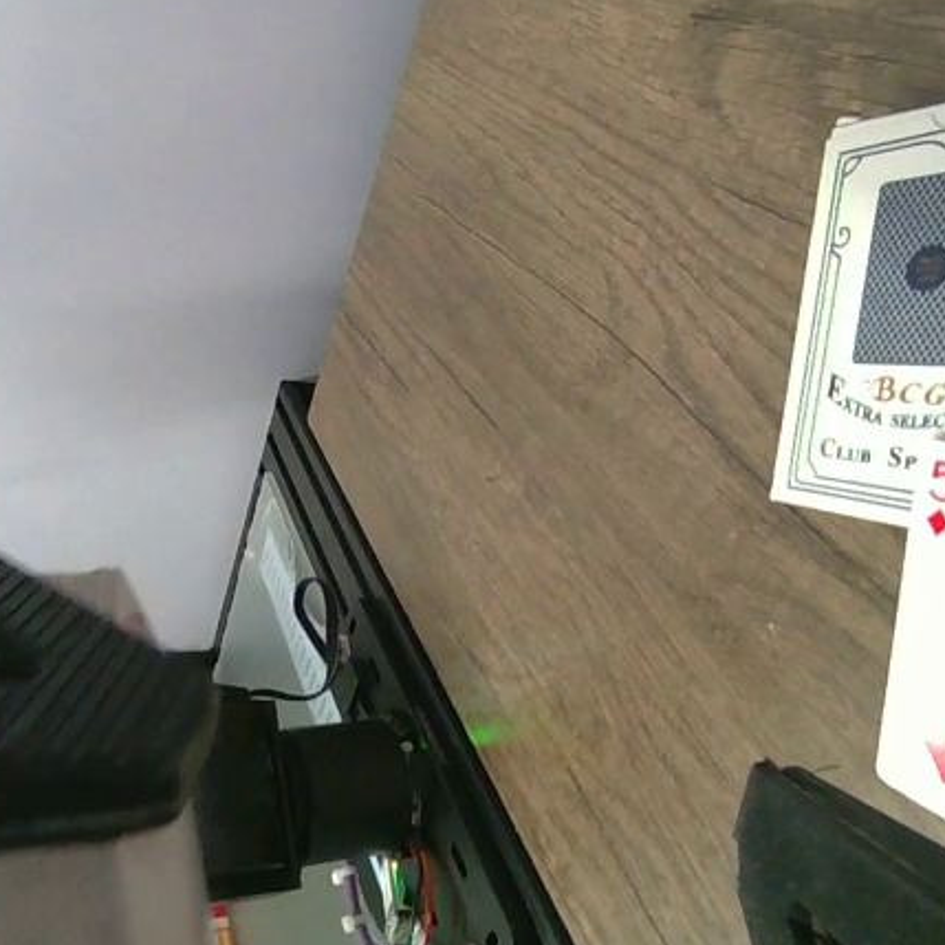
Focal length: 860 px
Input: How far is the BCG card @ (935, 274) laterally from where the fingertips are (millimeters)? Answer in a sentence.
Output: The left/right gap between the gripper fingers and the BCG card @ (935, 274) measures 120 millimeters right.
